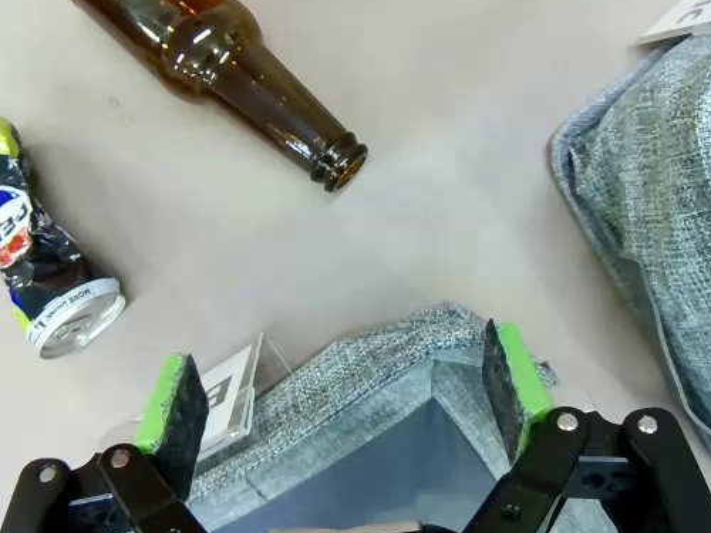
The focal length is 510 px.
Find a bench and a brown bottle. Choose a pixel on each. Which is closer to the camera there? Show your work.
Bench: pixel (460, 122), depth: about 24.2 cm
Brown bottle: pixel (214, 51), depth: about 21.7 cm
Comparison: 21.7 < 24.2
Closer to the camera: brown bottle
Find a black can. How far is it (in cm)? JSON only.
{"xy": [24, 240], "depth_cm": 22.3}
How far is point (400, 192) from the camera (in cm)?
24.2
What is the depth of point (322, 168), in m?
0.21
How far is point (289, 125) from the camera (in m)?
0.22
